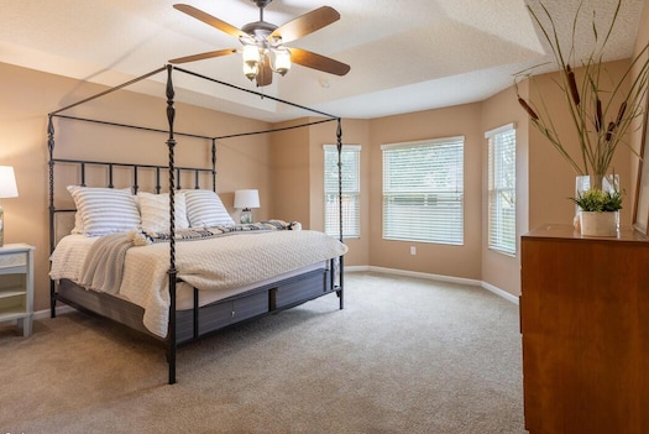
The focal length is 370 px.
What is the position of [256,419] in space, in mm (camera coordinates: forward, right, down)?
(1996, -367, 1075)

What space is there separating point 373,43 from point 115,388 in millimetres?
3685

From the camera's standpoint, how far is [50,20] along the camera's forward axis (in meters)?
2.81

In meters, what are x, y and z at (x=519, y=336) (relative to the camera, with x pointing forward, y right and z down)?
(3.28, 1.64, 1.01)

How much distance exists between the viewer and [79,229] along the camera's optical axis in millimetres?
3423

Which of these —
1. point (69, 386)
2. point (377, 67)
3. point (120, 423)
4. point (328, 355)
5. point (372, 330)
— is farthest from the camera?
point (377, 67)

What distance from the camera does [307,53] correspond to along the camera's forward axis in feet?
8.71

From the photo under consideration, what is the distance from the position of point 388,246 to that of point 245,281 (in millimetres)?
3433

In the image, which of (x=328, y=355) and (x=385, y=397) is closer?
(x=385, y=397)

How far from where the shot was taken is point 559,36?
289cm

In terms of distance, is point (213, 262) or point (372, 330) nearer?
point (213, 262)

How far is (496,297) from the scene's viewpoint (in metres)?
4.52

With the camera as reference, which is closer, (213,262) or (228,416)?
(228,416)

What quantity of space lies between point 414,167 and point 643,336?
414cm

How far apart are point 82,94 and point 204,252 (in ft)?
8.53

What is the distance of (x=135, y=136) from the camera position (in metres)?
4.18

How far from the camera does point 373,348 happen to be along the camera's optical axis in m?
2.98

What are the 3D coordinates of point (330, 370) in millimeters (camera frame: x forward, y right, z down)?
(2581, 35, 1043)

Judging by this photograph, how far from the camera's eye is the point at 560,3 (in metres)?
2.40

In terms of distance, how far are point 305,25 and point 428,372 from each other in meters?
2.44

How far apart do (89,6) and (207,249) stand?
2207 millimetres

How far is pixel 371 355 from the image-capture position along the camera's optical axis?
283 cm

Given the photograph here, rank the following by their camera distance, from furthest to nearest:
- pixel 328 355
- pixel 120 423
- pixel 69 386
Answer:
1. pixel 328 355
2. pixel 69 386
3. pixel 120 423
